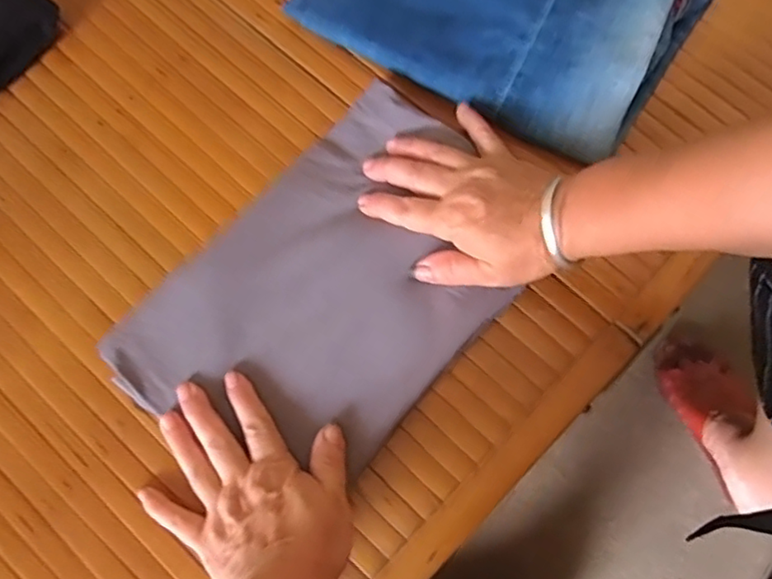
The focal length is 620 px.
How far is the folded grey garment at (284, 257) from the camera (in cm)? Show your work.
Edge pixels: (149, 414), (452, 129)
Physical size ≈ 28.3 cm
Size in the image = √((452 - 149)² + (414 - 129)²) = 416 px
Distance = focal length × physical size / size in the image = 620 × 28.3 / 416 = 42.2 cm
